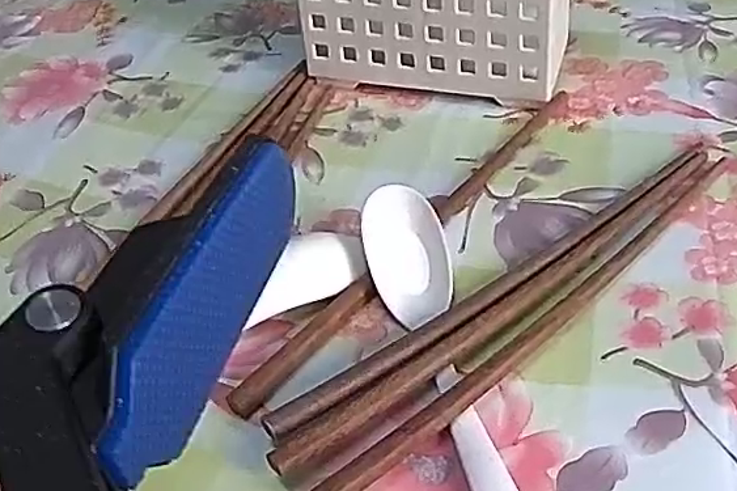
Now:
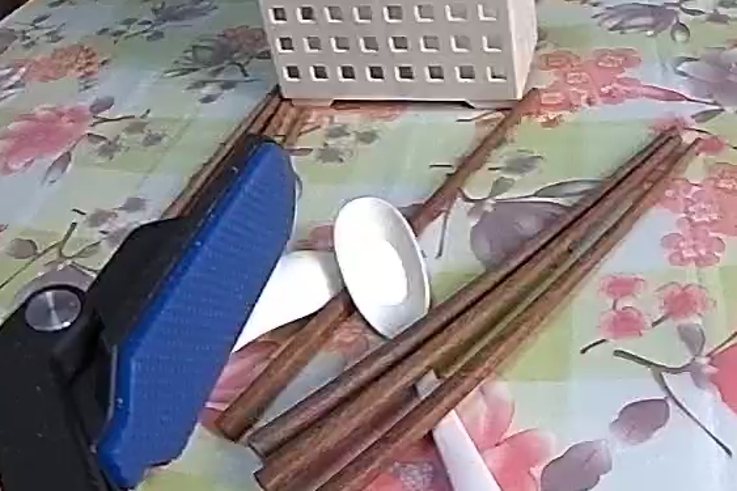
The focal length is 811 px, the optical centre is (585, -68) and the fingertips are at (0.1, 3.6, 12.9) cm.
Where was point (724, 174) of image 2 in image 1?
out of view
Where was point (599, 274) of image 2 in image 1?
[622, 282]
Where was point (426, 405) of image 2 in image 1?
[445, 399]
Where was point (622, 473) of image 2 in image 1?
[637, 480]
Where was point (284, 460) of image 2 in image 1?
[298, 443]
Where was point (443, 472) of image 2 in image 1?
[459, 466]
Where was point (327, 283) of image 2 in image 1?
[349, 267]
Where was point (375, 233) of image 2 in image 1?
[401, 221]
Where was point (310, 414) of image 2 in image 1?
[327, 399]
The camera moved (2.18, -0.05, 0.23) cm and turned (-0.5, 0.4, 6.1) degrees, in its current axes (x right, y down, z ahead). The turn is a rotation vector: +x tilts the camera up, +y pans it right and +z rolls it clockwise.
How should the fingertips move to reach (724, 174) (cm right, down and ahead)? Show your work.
In image 1: out of view, so can't triangulate
Estimated depth ≈ 36.1 cm
Right of the camera ≈ 6.5 cm
Down from the camera ≈ 11.3 cm
Offset = (right, down, depth) − fingertips = (6.5, 11.3, 36.1) − (0.1, 3.6, 12.9) = (6.4, 7.7, 23.2) cm
Would the fingertips close on that exact spot? no
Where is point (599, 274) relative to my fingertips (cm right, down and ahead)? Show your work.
In image 1: (622, 282)
Lens distortion: too large to triangulate
Estimated depth ≈ 30.5 cm
Right of the camera ≈ 0.6 cm
Down from the camera ≈ 13.7 cm
Offset = (right, down, depth) − fingertips = (0.6, 13.7, 30.5) − (0.1, 3.6, 12.9) = (0.5, 10.1, 17.6) cm
Would the fingertips close on that exact spot? no
